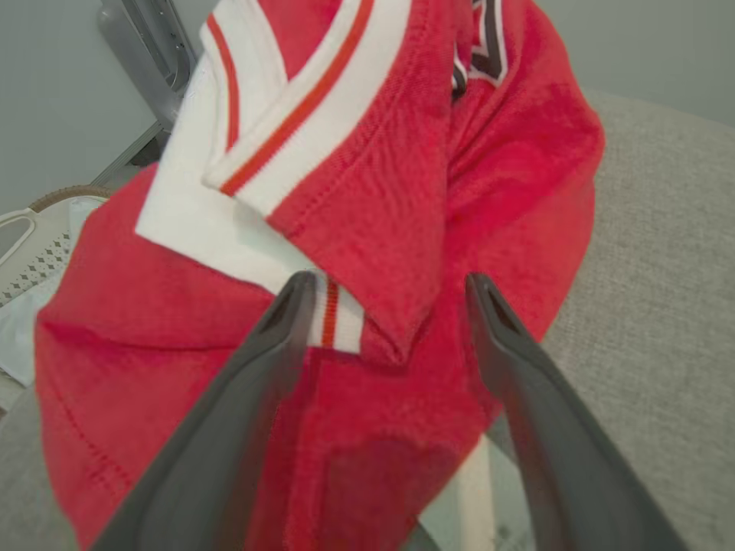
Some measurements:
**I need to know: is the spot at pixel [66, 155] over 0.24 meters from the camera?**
Yes.

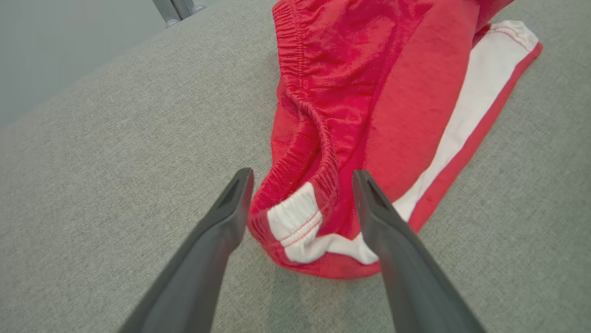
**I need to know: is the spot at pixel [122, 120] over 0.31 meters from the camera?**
No.

